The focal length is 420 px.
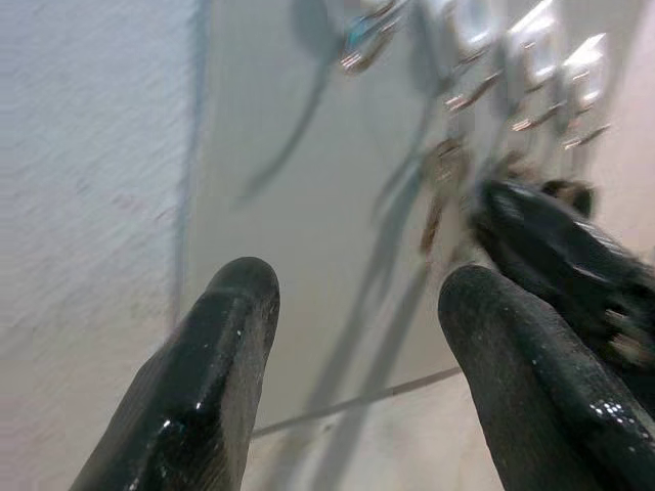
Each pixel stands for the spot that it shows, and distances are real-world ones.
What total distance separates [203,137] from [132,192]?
1.12 inches

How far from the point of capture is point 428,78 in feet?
0.60

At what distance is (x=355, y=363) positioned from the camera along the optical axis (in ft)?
0.73

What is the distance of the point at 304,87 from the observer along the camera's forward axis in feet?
0.49

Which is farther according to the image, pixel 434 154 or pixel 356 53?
pixel 434 154

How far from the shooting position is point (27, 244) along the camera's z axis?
11.9 centimetres

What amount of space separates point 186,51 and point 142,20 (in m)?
0.01

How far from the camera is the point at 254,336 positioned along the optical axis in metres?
0.08

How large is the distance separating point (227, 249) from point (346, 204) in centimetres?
5.5

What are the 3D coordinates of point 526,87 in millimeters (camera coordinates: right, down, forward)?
(104, -85, 221)

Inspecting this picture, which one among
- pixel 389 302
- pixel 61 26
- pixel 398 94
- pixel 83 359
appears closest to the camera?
pixel 61 26

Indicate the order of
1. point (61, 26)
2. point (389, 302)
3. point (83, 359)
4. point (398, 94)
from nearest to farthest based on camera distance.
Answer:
point (61, 26) → point (83, 359) → point (398, 94) → point (389, 302)

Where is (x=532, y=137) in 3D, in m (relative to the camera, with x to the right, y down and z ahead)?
(0.118, -0.064, 0.243)

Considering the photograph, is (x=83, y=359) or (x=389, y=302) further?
(x=389, y=302)

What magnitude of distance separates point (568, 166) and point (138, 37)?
269 millimetres

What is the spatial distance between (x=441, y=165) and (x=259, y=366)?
15.3 centimetres

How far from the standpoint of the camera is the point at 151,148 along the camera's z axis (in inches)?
5.09

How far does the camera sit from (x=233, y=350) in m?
0.07

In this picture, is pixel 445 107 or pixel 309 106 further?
pixel 445 107

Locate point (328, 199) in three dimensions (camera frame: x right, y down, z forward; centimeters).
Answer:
(-0.1, -1.9, 17.3)

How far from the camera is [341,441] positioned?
9.57 inches

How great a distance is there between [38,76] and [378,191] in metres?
0.13

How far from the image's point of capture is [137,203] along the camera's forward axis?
0.13 metres
